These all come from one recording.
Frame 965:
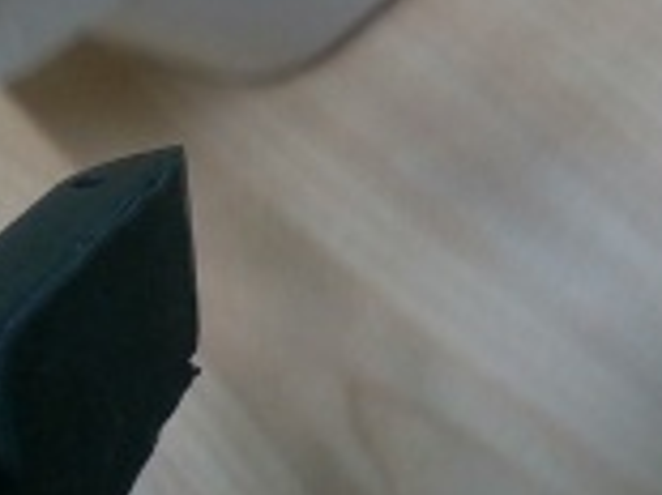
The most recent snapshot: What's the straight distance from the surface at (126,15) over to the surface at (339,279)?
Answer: Estimated: 0.046m.
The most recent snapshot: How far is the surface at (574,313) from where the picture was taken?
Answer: About 0.127m from the camera.
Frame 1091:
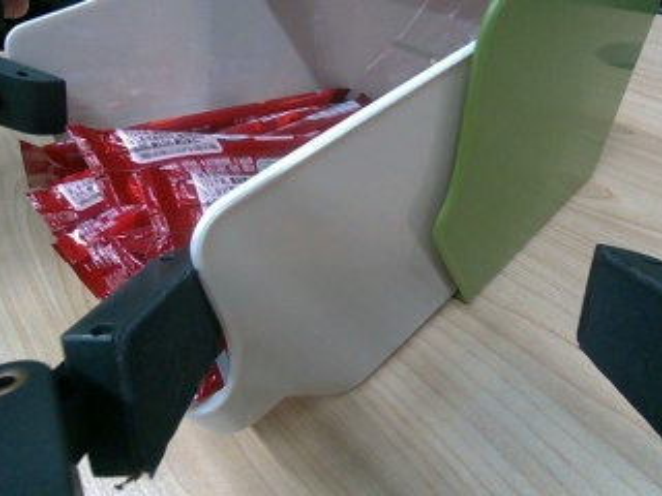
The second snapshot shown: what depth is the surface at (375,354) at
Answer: It's roughly 0.165m from the lens.
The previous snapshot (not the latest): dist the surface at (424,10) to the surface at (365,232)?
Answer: roughly 0.044m
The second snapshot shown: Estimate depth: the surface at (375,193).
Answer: 0.096m from the camera.
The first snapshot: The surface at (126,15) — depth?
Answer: I'd say 0.121m.
